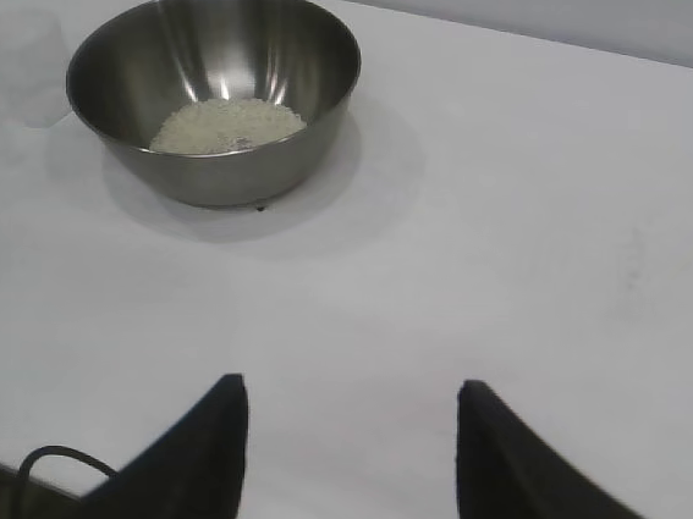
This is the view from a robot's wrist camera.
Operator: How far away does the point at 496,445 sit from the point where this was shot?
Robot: approximately 9.5 cm
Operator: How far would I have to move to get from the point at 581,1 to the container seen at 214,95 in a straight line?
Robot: approximately 35.6 cm
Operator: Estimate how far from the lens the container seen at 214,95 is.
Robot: approximately 51.8 cm
